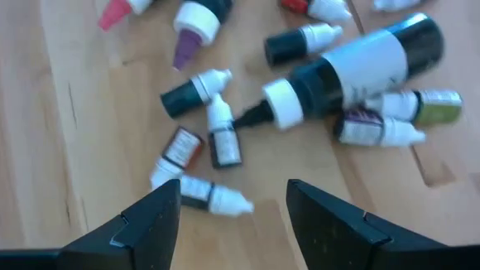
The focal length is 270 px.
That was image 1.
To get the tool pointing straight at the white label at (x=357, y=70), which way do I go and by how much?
6.6 cm to the right / 4.4 cm up
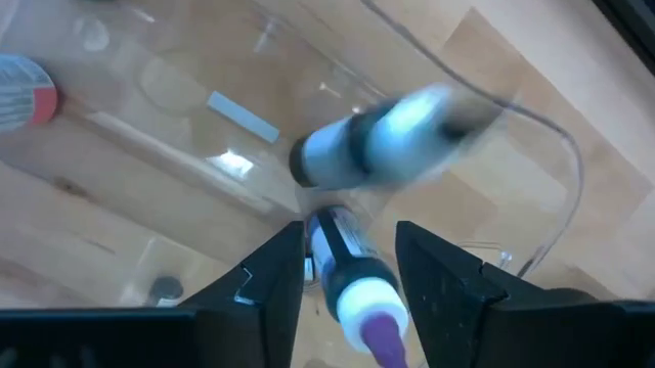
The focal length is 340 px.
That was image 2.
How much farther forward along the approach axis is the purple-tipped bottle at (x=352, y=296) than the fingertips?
about 1.3 cm
